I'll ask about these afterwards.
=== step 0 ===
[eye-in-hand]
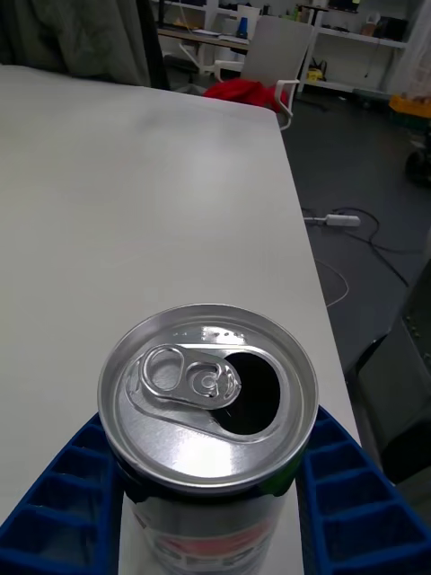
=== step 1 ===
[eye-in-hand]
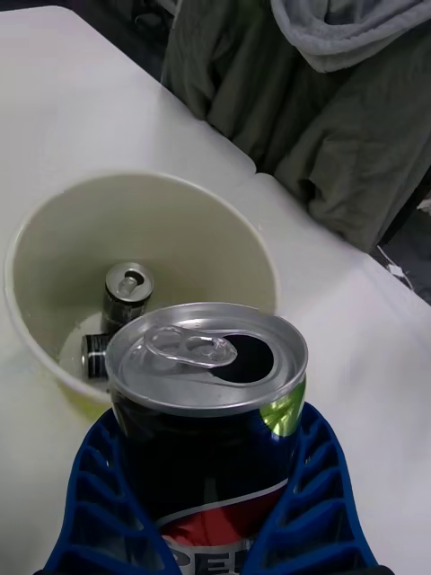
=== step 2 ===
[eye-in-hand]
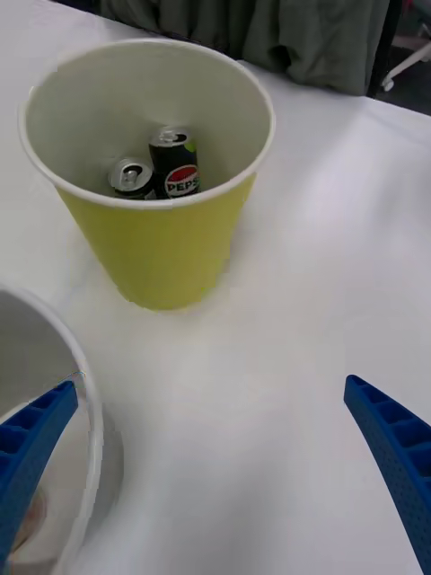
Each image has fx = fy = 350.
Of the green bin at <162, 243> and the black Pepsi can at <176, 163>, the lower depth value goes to the green bin.
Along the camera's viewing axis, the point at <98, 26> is 2.4 feet out.
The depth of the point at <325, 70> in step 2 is 2.1 feet.
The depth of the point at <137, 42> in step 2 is 1.1 feet.
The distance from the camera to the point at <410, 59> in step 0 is 14.7 feet.
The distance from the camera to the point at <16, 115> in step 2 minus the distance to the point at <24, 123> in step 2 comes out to 1.2 feet.
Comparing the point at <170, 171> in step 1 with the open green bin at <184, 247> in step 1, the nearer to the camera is the open green bin at <184, 247> in step 1.
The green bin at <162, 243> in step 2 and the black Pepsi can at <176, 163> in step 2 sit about 0.4 feet from each other.
